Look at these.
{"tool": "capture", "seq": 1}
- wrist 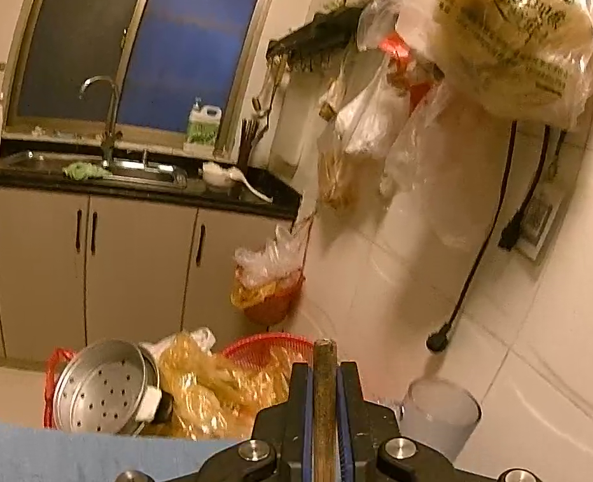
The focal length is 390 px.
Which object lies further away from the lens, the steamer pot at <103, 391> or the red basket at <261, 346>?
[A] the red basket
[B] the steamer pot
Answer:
A
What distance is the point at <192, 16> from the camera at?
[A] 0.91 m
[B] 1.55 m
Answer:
B
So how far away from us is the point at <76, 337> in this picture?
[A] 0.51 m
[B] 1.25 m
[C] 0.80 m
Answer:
B
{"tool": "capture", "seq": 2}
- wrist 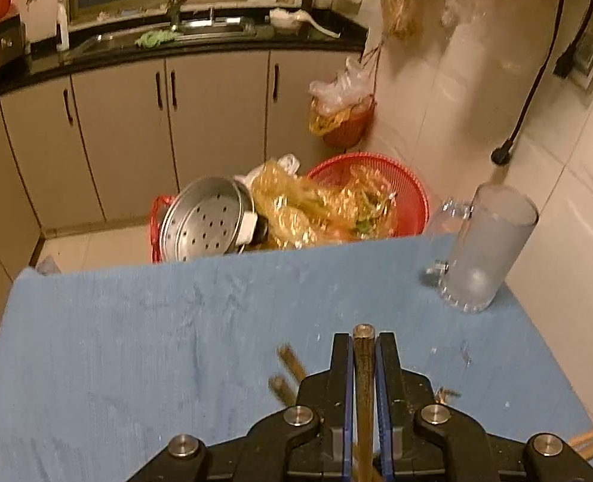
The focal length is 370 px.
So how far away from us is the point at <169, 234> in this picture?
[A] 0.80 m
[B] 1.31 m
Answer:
A
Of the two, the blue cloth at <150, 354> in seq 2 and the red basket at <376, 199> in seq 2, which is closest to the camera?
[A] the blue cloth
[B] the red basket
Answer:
A
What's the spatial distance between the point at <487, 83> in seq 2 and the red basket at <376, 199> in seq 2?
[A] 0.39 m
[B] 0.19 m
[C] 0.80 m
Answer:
A
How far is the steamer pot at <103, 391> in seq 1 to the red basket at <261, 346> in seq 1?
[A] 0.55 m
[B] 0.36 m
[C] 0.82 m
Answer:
B
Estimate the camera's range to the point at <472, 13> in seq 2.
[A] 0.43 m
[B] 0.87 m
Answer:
A
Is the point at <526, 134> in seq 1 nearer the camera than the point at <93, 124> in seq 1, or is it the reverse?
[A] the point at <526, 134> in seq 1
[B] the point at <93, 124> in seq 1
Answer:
A
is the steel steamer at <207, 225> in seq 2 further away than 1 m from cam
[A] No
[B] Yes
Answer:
A
